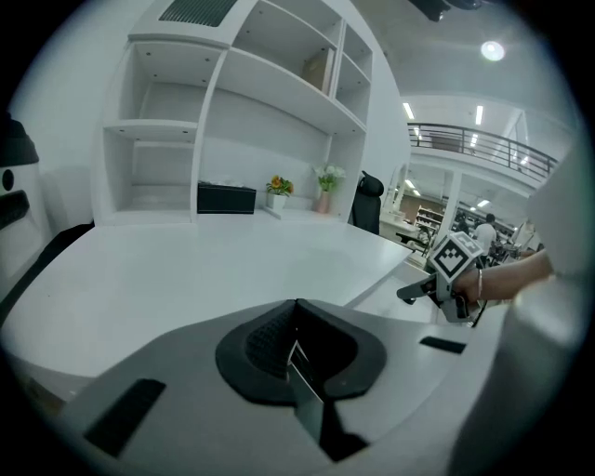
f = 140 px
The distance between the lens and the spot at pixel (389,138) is 115.9 cm.
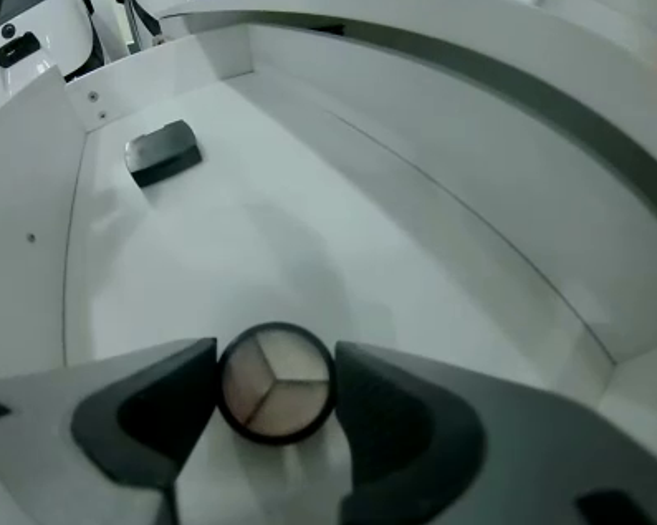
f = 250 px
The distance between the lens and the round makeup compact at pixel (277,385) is 9.8 cm.
